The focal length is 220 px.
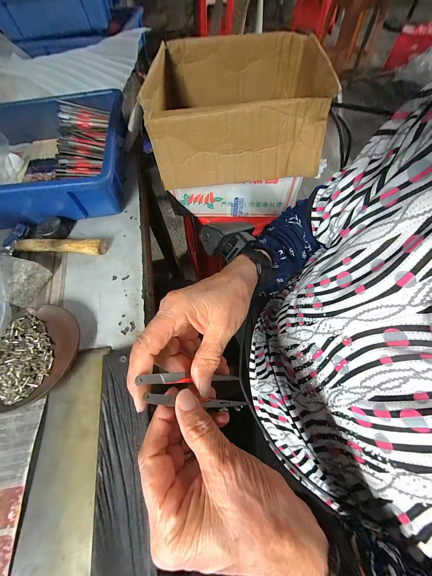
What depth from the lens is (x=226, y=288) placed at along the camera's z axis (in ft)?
0.612

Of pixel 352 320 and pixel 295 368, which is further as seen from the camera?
pixel 295 368

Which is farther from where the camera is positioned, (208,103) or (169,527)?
(208,103)

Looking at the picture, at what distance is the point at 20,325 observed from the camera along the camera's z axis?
0.877ft

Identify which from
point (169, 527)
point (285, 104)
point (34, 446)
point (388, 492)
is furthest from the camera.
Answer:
point (285, 104)

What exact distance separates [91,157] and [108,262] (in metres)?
0.229

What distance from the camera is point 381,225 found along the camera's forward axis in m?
0.180

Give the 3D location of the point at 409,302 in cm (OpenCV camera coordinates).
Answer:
(14.3, 1.1, 16.2)

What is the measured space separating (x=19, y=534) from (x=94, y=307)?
209 millimetres

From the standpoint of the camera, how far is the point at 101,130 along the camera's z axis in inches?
16.92

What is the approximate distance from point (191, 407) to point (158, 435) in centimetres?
2.6

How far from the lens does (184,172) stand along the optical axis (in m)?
0.397

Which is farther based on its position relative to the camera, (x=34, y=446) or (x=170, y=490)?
(x=34, y=446)

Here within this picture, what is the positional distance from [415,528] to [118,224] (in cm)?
44.9

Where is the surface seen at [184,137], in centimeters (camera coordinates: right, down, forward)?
(-5.1, -24.4, 35.5)

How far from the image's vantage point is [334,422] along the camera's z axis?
0.203 meters

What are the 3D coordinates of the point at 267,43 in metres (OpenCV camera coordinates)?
(0.104, -0.492, 0.441)

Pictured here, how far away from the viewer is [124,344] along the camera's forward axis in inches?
10.21

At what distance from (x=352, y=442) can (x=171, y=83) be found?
28.76 inches

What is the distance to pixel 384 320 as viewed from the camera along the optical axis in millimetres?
173

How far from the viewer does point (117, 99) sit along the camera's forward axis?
41.5 cm

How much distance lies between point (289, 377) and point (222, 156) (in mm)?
359

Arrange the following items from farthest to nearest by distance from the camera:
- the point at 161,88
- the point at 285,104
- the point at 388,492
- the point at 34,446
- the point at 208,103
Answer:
1. the point at 208,103
2. the point at 161,88
3. the point at 285,104
4. the point at 34,446
5. the point at 388,492
